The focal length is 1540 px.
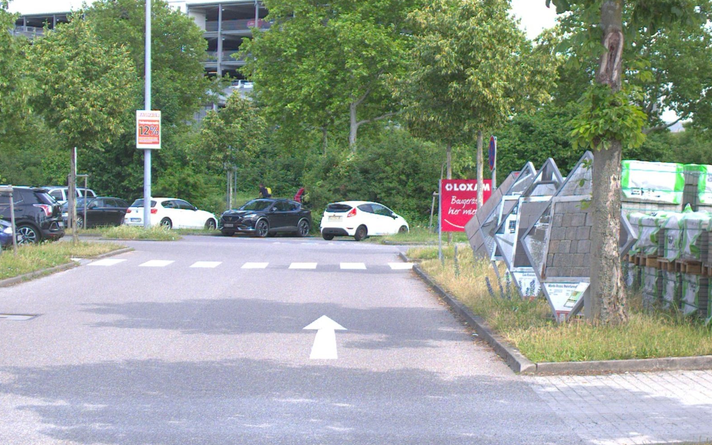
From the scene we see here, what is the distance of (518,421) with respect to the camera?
1026cm

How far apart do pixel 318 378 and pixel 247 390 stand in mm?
1029

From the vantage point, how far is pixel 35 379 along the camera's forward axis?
478 inches

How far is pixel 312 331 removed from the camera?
54.3ft

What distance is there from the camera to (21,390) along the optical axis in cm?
1153

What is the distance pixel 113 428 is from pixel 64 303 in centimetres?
1054

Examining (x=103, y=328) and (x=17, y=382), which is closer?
(x=17, y=382)

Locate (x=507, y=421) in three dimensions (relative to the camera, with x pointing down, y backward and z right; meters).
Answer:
(1.31, -10.25, 1.00)

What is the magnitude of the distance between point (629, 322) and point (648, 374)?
1.60 m

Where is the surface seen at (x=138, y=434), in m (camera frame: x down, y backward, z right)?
(1.31, -9.57, -1.35)

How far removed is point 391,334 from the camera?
643 inches

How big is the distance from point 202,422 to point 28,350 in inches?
184

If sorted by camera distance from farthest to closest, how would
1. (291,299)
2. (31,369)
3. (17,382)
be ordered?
(291,299)
(31,369)
(17,382)

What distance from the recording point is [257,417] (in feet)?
33.9

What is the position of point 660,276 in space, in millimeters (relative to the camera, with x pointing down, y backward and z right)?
(642, -18440, 3637)

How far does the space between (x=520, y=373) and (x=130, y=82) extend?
23.7 metres

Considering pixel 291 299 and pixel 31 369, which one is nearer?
pixel 31 369

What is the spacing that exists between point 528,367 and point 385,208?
43507mm

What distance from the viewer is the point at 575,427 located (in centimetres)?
999

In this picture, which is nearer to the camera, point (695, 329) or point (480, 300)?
point (695, 329)

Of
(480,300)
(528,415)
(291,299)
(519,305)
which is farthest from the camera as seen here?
(291,299)

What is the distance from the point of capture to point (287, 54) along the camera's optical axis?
249 ft

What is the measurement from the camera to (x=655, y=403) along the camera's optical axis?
1105cm
